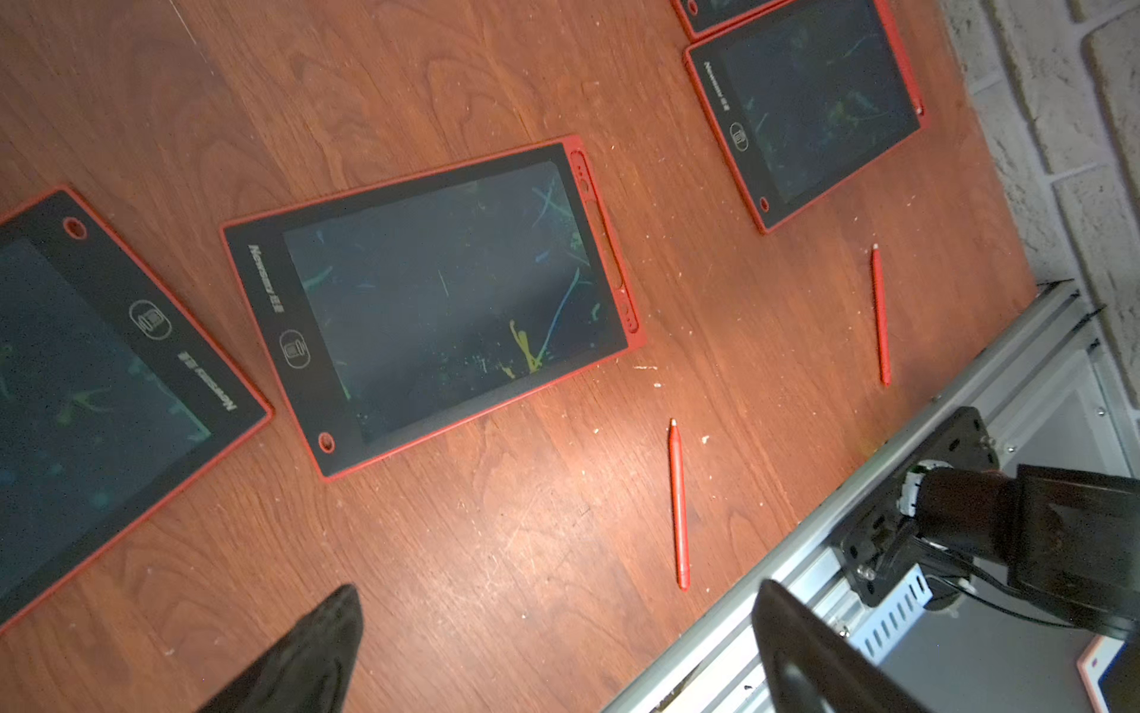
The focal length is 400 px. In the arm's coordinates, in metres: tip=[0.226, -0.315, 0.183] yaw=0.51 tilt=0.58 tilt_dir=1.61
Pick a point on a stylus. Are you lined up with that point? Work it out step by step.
Stylus: at (678, 505)
Going straight down, the gripper lands at: (488, 462)
Error right in the image ≈ 0.137 m
Error up in the image ≈ -0.038 m
Image right, in the arm's axes = (cos(yaw), sin(yaw)) = (cos(0.51), sin(0.51)) = (0.873, 0.488)
Image up, in the arm's axes = (-sin(yaw), cos(yaw)) = (-0.488, 0.873)
Move = error right · image right + error up · image up = 0.137 · (0.873, 0.488) + (-0.038) · (-0.488, 0.873) = (0.138, 0.034) m
Target = tip + move = (0.226, -0.315) + (0.138, 0.034) = (0.364, -0.281) m
Distance to move = √(0.138² + 0.034²) = 0.142 m
Lined up (within 0.02 m)? 0.142 ≥ 0.02, so no
